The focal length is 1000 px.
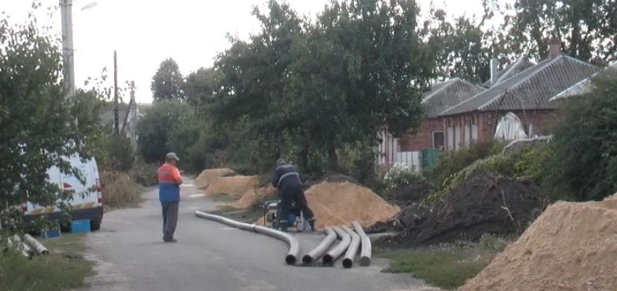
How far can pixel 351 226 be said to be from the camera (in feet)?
71.1

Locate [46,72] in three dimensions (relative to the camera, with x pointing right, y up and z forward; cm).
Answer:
(-346, 97, 1318)

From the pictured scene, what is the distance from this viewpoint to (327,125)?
104 ft

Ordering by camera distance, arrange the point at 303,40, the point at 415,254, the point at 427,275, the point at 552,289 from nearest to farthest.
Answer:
the point at 552,289 < the point at 427,275 < the point at 415,254 < the point at 303,40

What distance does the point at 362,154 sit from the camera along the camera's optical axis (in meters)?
33.8

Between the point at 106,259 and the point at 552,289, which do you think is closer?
the point at 552,289

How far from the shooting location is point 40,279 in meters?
13.0

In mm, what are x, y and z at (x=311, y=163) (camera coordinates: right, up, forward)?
(105, -604, 34442)

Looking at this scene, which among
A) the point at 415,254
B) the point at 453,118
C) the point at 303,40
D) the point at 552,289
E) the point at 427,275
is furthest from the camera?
the point at 453,118

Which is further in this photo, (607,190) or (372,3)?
(372,3)

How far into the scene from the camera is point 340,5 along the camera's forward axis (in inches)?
1245

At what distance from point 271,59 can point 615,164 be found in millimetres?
19607

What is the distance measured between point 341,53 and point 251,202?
8212mm

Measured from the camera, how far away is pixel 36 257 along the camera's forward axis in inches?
606

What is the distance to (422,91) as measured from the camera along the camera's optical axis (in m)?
32.7

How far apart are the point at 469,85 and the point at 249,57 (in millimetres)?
34984

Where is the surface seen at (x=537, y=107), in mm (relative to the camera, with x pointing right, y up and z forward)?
(10301, 1723, 45238)

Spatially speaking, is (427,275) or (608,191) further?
(608,191)

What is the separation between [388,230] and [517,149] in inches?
224

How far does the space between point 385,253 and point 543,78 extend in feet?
115

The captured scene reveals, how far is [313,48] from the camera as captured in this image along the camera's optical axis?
3079 centimetres

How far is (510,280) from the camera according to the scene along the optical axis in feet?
37.9

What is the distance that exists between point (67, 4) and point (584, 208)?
12118mm
